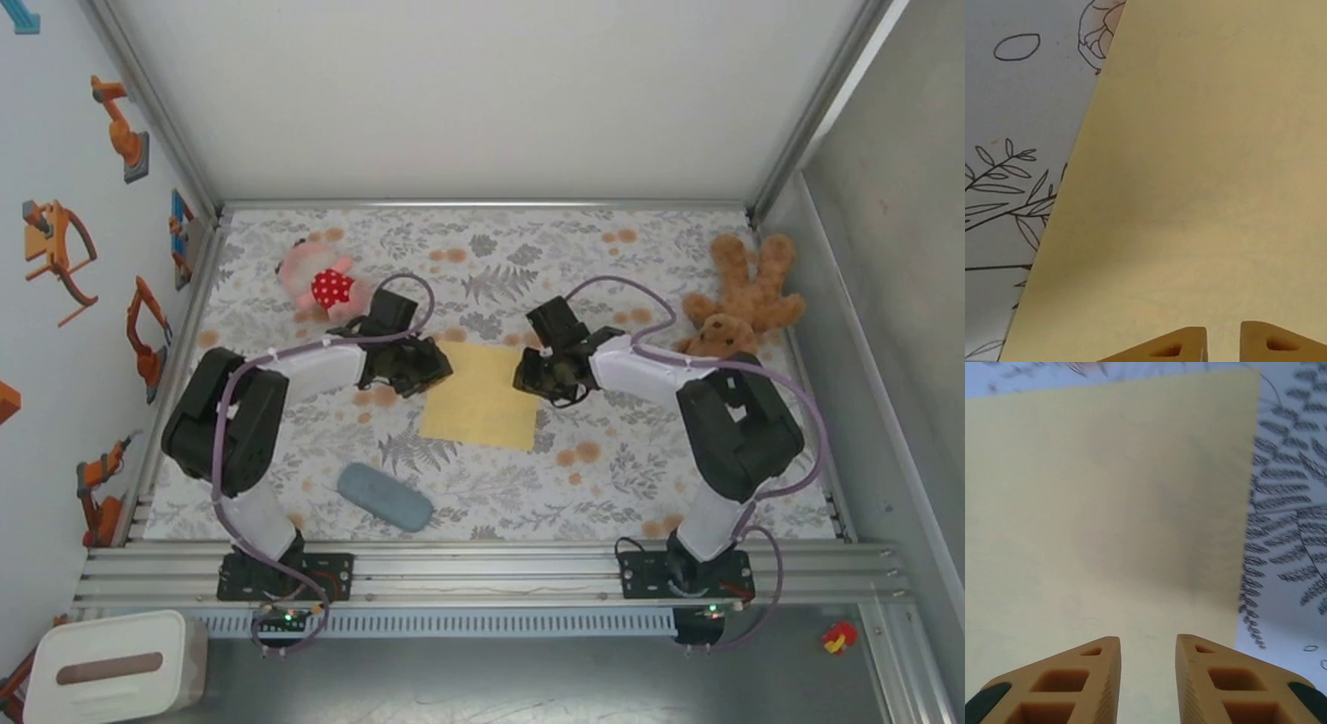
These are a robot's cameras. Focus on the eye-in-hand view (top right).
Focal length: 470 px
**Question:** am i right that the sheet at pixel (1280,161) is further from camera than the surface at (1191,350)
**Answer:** yep

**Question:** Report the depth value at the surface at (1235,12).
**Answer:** approx. 10.4 cm

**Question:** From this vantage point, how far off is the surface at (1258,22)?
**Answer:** approx. 10.7 cm

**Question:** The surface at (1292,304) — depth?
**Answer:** approx. 14.5 cm

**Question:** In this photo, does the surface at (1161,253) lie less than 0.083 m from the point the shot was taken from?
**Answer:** nope

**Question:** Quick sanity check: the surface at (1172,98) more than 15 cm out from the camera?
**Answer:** nope

